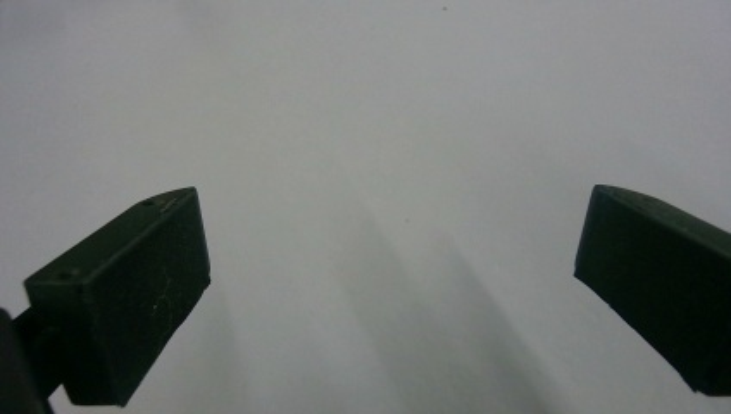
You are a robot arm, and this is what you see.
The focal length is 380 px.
Is point (x=431, y=181) set back farther from the camera than point (x=242, y=57)? (Y/N)
N
Can you tell if the bare white table @ (x=362, y=130) is more than 0.09 m away from the camera? (Y/N)
Y
Point (x=526, y=19) is how far from the camera? Roughly is fine. Reply in plain English.
Estimated at 0.21 m.
what is distance of point (x=395, y=273) to the camera
Roughly is fine. Reply in plain English.
Looks like 0.14 m.
Is it point (x=190, y=388) or point (x=609, y=180) that's closer to the camera? Reply in plain English.
Point (x=190, y=388), by the look of it.
From where this photo was taken, how far away is point (x=338, y=225)? Roughly is fine. Reply in plain English.
It's roughly 0.16 m from the lens.
